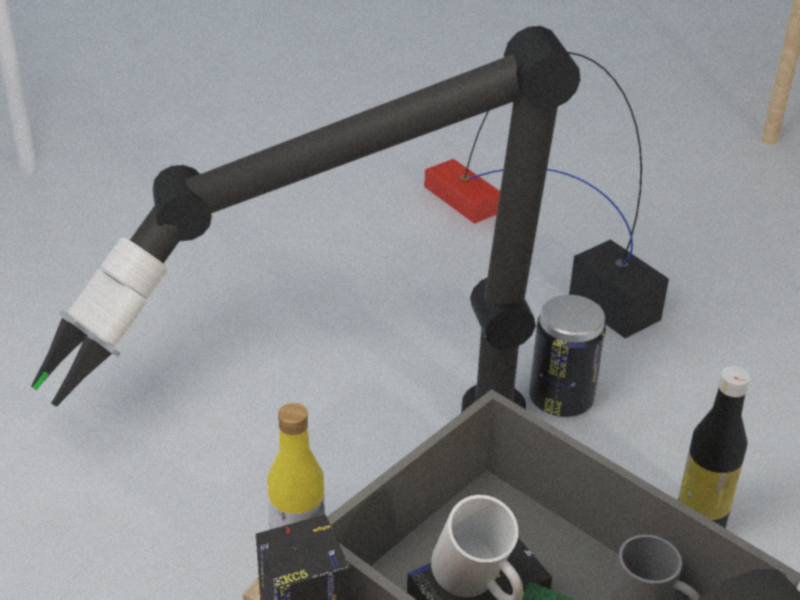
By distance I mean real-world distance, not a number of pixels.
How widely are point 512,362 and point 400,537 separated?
0.826ft

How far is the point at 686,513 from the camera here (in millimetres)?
1328

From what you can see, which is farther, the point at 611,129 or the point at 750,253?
the point at 611,129

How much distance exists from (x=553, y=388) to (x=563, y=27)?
1.132m

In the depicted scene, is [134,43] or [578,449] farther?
[134,43]

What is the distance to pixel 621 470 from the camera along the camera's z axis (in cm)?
137.5

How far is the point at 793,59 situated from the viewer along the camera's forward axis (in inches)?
81.12

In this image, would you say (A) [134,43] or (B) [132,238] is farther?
(A) [134,43]

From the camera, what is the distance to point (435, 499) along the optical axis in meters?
1.464

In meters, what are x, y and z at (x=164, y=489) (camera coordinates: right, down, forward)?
(-0.280, 0.225, 1.501)

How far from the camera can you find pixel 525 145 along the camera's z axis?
1334mm

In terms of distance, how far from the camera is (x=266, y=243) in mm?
1901

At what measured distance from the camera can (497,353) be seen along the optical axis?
1.506m

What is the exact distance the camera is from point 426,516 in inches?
57.69

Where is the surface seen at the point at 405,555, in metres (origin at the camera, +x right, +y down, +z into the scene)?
(0.006, 0.288, 1.426)

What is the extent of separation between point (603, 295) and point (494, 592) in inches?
22.87

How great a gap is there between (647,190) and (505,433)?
2.330ft
